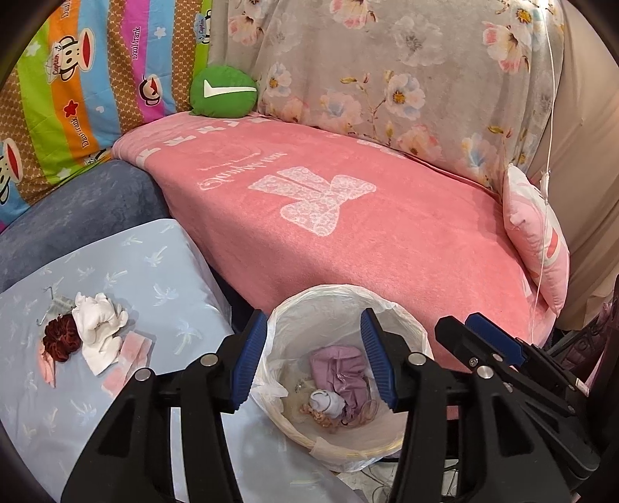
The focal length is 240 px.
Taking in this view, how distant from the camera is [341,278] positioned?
1.200 feet

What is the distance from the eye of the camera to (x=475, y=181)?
71.3 centimetres

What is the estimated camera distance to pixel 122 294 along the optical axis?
28.4 centimetres

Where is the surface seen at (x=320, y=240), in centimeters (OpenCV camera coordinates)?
(0.9, -2.0, 39.1)

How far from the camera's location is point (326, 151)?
712 mm

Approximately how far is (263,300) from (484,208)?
27.67 inches

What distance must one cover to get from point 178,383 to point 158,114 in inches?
46.67

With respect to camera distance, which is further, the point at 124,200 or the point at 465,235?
the point at 124,200

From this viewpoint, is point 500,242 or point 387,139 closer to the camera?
point 500,242

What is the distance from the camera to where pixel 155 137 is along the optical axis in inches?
26.66

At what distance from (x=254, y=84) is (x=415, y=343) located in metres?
1.255

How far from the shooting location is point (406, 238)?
1.436ft

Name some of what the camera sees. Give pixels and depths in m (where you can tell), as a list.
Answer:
- white wad (99, 329)
- bin (406, 329): 0.329 m

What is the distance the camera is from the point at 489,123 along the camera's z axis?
0.562 meters

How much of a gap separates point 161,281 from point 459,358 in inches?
15.46

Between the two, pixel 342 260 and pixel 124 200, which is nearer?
pixel 342 260

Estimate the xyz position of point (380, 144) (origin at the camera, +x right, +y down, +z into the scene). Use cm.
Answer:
(26.3, -43.8, 86.4)

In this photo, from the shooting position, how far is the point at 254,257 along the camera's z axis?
450mm
